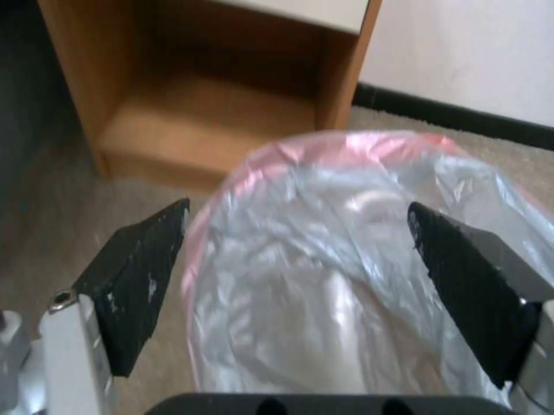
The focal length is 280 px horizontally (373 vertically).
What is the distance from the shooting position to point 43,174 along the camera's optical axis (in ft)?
1.551

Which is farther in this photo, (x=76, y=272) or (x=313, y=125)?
(x=313, y=125)

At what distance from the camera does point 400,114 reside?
72.0 cm

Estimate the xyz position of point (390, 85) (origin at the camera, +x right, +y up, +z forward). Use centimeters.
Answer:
(27.9, 22.5, 68.3)

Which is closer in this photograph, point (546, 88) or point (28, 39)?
point (28, 39)

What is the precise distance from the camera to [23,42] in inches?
18.25

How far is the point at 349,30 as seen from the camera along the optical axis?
1.019 ft

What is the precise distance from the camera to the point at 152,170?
477 mm

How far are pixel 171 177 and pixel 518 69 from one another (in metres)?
0.776

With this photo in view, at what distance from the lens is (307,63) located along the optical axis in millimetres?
630

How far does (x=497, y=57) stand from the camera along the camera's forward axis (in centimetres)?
62.0

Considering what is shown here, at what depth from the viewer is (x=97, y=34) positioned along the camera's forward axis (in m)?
0.412

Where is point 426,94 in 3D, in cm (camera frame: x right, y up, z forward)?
(37.0, 21.1, 68.7)

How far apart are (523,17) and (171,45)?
743 millimetres

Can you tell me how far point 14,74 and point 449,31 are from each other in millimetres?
823

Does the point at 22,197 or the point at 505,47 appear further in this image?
the point at 505,47

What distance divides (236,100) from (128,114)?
7.60 inches
